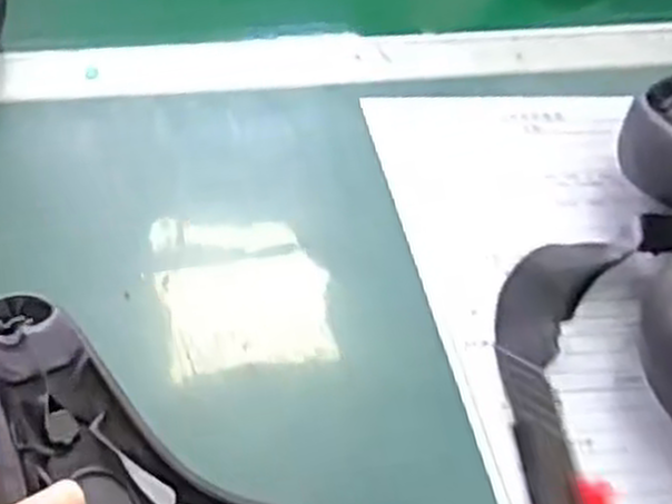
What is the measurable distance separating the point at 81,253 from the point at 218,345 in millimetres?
88

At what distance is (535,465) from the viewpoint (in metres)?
0.329

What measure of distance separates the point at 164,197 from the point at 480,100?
9.10 inches

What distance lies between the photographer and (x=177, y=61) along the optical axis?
0.558m

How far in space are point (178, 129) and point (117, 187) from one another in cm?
6.1

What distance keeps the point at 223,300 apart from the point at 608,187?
25.5 centimetres

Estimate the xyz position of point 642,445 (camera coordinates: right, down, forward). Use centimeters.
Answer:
(14.0, 9.0, 49.5)

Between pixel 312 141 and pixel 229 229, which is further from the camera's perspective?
pixel 312 141

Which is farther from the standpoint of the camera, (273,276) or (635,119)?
(635,119)

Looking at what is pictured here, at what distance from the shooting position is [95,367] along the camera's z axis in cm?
36.1

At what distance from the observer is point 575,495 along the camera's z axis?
0.328 m

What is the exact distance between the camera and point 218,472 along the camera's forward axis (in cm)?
42.9

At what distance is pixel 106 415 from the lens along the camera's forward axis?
356 mm

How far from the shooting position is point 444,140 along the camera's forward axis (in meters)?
0.582

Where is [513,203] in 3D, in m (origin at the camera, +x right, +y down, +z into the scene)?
(0.099, -0.032, 0.570)

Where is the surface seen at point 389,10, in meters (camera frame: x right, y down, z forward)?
(0.077, -0.381, 1.402)

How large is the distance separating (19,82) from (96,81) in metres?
0.049

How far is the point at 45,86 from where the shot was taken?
0.514m

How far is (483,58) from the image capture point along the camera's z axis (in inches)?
24.84

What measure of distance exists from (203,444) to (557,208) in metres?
0.268

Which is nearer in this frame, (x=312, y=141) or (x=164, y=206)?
(x=164, y=206)
